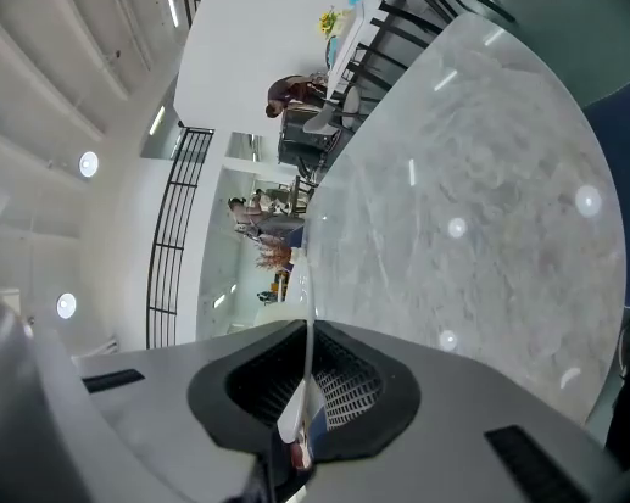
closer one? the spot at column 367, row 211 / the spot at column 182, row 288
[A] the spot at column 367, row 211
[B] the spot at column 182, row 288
[A]

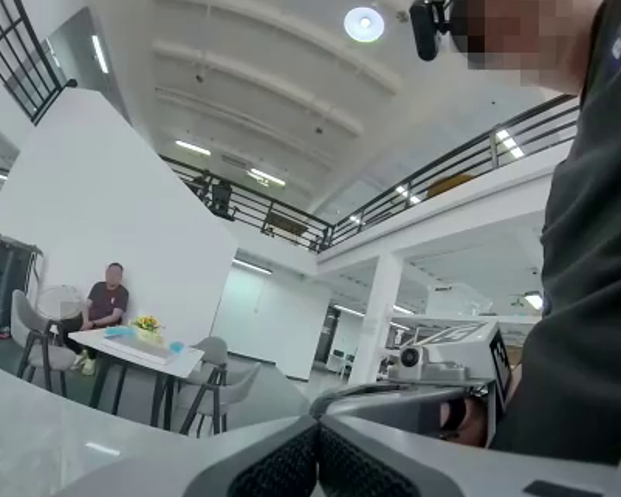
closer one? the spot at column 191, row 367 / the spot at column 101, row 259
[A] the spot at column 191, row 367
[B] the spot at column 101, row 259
[A]

